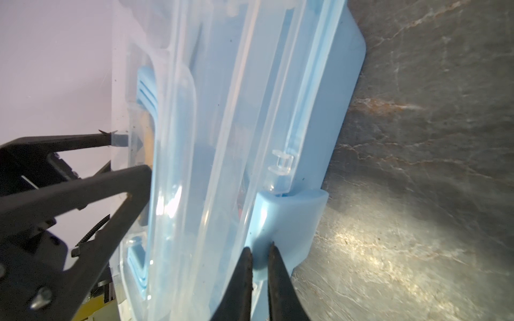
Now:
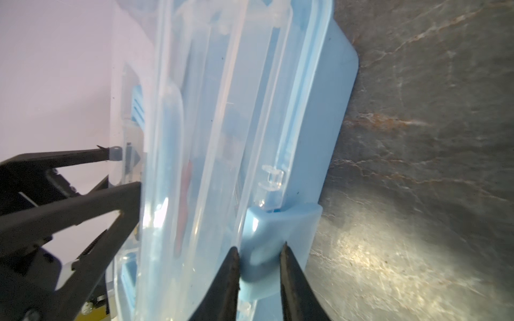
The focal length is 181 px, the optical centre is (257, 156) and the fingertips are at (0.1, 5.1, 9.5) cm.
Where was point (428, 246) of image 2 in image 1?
[418, 222]
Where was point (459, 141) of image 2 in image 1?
[450, 124]
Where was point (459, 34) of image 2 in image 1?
[455, 20]
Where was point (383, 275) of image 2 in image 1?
[376, 251]
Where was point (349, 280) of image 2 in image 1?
[344, 257]
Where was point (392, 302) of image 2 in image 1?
[384, 275]
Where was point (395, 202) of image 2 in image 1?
[389, 183]
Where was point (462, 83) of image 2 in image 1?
[455, 67]
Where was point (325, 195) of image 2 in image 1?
[324, 179]
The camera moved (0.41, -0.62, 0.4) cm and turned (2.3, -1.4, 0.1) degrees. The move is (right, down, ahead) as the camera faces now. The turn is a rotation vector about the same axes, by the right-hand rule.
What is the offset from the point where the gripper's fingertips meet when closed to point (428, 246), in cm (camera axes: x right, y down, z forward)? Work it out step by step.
Same point in image 1: (418, 222)
Lens distortion: small
Corrected for the turn = (418, 222) rotated by (-2.3, 1.4, -0.1) degrees = (429, 232)
Parallax in y = 232 − 246 = -14 px
Pixels from centre = 232 − 156 = 76 px
Depth = (focal length × move down − pixels from centre × move ahead) / parallax = (181 × (-0.62) − 76 × 0.4) / (-14) = (-112.22 − 30.4) / (-14) = -142.62 / (-14) = 10.2 cm
Right of the camera ≈ 9.7 cm
Down from the camera ≈ 4.7 cm
From the fingertips = (right, down, depth) − fingertips = (9.7, 4.7, 10.2) − (0.1, 5.1, 9.5) = (9.6, -0.4, 0.7) cm
Is that point where the fingertips would close? no
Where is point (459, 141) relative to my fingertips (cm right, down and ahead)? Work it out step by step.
Same point in image 1: (450, 124)
Lens distortion: small
Corrected for the turn = (450, 124) rotated by (-2.3, 1.4, -0.1) degrees = (458, 130)
Parallax in y = 130 − 141 = -11 px
Pixels from centre = 130 − 156 = -26 px
Depth = (focal length × move down − pixels from centre × move ahead) / parallax = (181 × (-0.62) − (-26) × 0.4) / (-11) = (-112.22 − (-10.4)) / (-11) = -101.82 / (-11) = 9.3 cm
Right of the camera = (x − centre x) × depth / focal length = (459 − 257) × 9.3 / 181 = 10.4 cm
Down from the camera = (y − centre y) × depth / focal length = (141 − 156) × 9.3 / 181 = -0.8 cm
From the fingertips = (right, down, depth) − fingertips = (10.4, -0.8, 9.3) − (0.1, 5.1, 9.5) = (10.3, -5.9, -0.2) cm
Is that point where the fingertips would close? no
